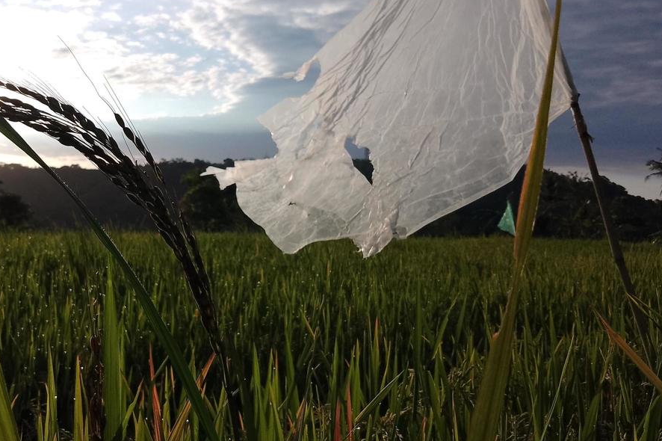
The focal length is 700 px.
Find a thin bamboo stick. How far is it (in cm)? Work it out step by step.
Position in the image: (606, 217)
Endpoints: (573, 94), (643, 337)
Size in the image = √((643 - 573)² + (337 - 94)²) = 253 px
Physical size ≈ 60.1 cm
Depth = focal length · physical size / size in the image = 700 · 60.1 / 253 = 166.3 cm
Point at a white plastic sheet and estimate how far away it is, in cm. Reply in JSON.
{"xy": [415, 93], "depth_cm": 197.9}
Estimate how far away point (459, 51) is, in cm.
200.2
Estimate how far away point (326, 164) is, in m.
1.908
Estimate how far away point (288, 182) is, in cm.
190.2
